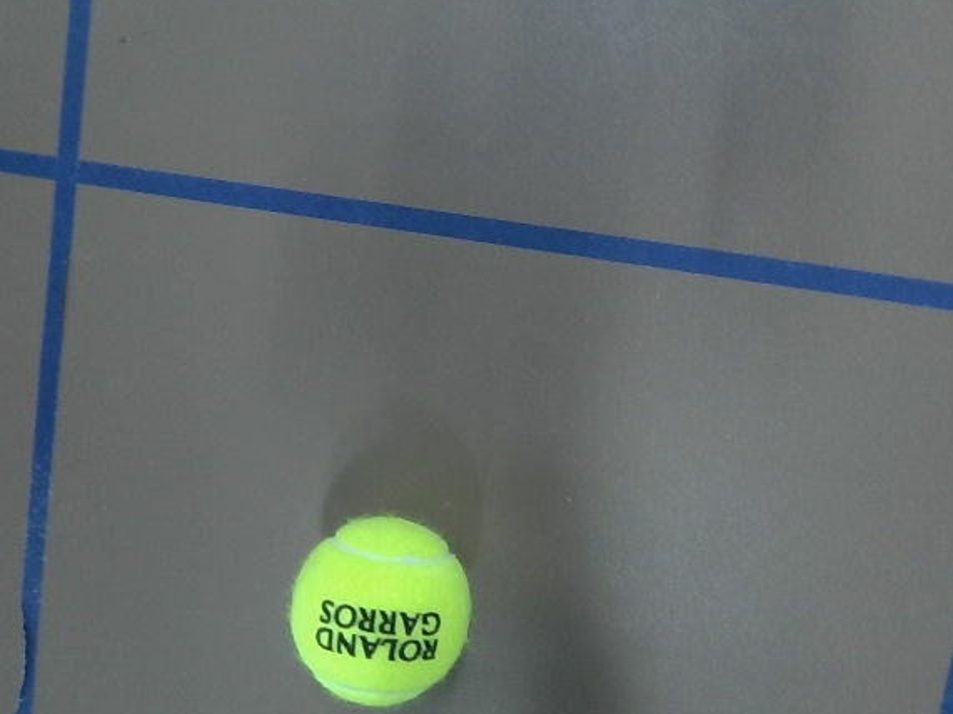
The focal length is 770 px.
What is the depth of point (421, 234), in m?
0.320
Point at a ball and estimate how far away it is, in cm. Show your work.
Location: (381, 606)
Opposite edges: (380, 516), (380, 704)
Size in the image = 704 - 516 = 188 px
Actual size: about 6.7 cm
Distance = focal length * actual size / size in the image = 770 * 6.7 / 188 = 27.4 cm
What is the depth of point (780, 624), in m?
0.316
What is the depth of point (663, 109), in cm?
30.3
